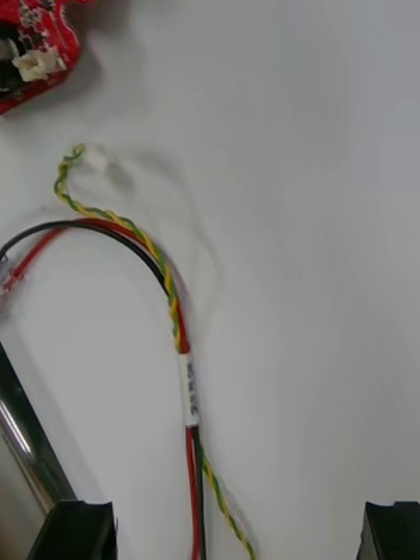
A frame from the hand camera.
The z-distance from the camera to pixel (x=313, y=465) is 16.8 cm.
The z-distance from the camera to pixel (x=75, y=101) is 15.1 cm.
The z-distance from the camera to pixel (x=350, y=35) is 12.6 cm.
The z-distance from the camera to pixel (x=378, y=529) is 9.4 cm.
